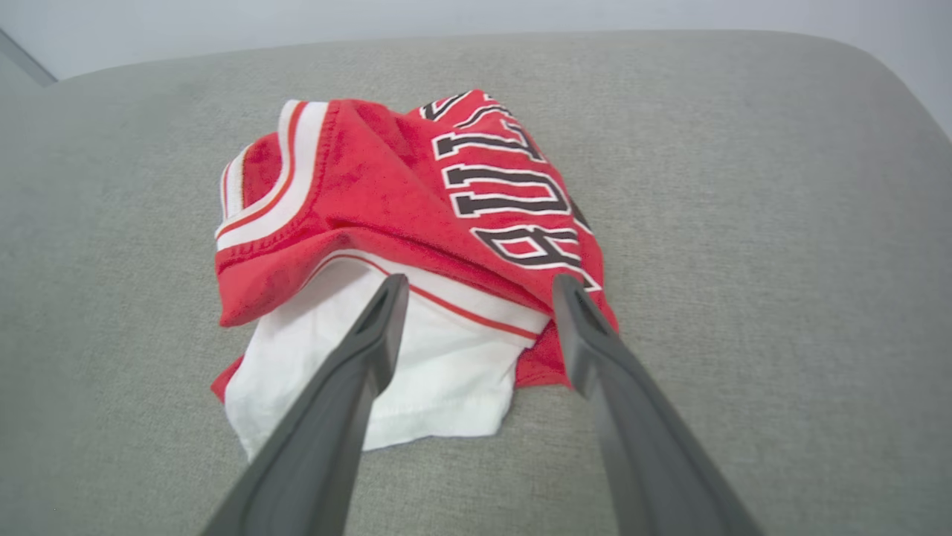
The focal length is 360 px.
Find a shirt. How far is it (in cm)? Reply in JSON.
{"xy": [387, 193], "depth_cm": 15.7}
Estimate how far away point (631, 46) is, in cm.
33.5
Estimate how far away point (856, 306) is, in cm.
18.9
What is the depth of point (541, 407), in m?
0.182
